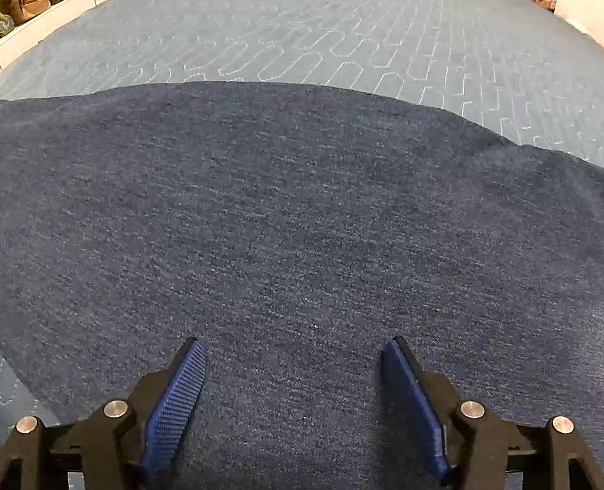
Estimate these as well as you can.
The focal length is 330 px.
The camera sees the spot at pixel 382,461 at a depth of 92 mm.
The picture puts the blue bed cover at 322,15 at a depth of 279 mm.
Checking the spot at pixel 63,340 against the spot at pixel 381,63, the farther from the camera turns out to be the spot at pixel 381,63.
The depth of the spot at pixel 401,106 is 191 mm.
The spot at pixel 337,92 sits 196 mm from the camera.
